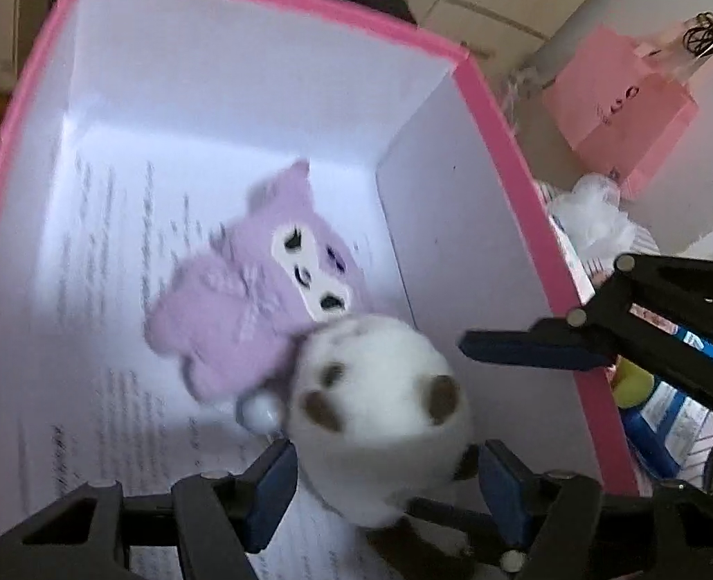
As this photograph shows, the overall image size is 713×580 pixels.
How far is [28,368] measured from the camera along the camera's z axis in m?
0.177

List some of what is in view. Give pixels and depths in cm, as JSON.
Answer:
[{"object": "pink box", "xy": [489, 132], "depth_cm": 24.4}]

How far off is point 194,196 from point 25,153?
5.03 inches

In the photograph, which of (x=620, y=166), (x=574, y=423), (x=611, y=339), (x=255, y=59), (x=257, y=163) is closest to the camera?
(x=611, y=339)

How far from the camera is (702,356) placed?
0.132 m

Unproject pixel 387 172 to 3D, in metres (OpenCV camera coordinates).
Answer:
(0.019, -0.074, 0.320)

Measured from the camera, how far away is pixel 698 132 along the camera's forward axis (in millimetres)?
810

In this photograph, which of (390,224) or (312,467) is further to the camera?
(390,224)

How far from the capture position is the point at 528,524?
0.099 metres

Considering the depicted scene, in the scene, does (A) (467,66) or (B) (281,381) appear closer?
(B) (281,381)

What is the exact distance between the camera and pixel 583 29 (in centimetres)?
106.4

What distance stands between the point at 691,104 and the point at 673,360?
89.2 centimetres

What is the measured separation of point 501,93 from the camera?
1204mm

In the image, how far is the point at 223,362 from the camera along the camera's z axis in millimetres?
203

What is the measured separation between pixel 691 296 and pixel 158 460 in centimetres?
20.7

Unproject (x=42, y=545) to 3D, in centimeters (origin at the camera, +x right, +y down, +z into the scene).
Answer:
(-5.0, 3.9, 6.3)

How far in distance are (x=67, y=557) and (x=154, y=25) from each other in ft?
0.744

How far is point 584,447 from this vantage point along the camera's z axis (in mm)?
180
